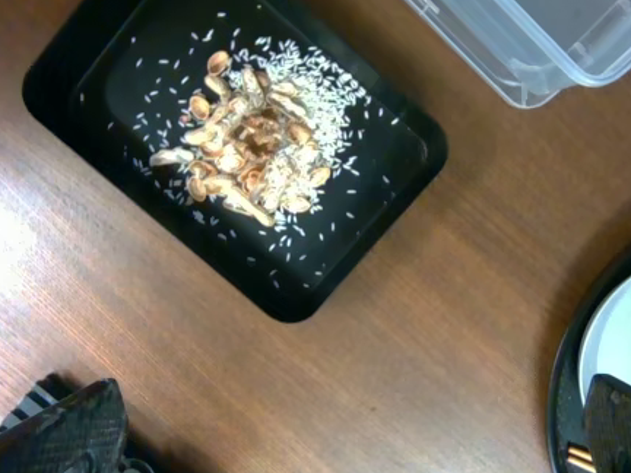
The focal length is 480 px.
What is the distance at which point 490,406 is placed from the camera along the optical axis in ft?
1.27

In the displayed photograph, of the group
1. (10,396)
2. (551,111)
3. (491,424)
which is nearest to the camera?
(551,111)

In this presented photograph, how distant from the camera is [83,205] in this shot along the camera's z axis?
40.5 cm

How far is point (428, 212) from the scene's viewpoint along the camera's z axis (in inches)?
14.82

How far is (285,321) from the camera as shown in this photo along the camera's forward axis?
0.38 m

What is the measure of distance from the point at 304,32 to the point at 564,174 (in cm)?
23.3

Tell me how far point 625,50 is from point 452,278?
19.9 centimetres

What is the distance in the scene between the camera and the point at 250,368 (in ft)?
1.33

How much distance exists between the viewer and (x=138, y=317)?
1.346 ft

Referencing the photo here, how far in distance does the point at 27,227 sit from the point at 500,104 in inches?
15.66

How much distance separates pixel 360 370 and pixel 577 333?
0.18m

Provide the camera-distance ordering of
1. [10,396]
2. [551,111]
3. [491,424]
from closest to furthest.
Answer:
[551,111], [491,424], [10,396]

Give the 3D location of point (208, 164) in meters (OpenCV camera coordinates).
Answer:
(-0.083, -0.057, 0.384)

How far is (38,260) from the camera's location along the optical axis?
1.358 feet

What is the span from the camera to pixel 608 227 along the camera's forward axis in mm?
362

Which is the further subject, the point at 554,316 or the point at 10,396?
the point at 10,396

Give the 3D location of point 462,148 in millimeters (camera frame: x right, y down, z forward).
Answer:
(117, -70, 369)

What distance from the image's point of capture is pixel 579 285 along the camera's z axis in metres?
0.37

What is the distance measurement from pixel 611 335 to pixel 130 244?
401 mm

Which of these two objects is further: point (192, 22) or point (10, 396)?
point (10, 396)

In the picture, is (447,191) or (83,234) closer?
(447,191)

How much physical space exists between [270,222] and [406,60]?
167 mm

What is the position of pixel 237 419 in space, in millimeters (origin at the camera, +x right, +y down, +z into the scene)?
(-65, 156, 411)
